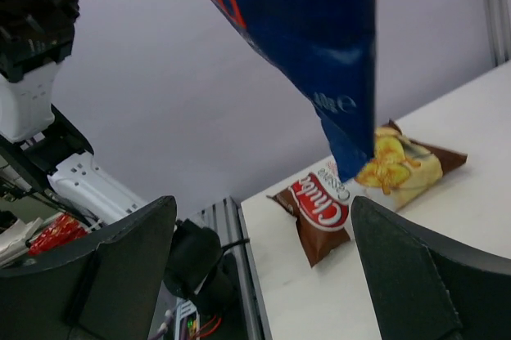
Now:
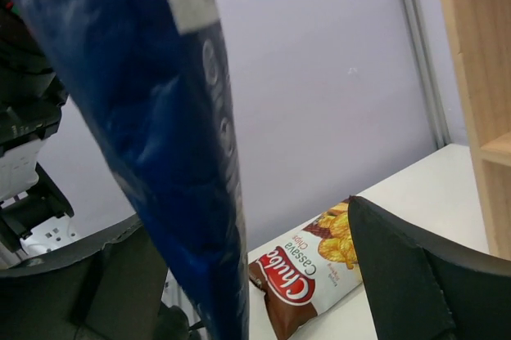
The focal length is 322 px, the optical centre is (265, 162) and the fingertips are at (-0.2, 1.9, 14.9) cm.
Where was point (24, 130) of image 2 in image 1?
[40, 46]
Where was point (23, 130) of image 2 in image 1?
[40, 46]
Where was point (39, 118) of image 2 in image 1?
[55, 31]
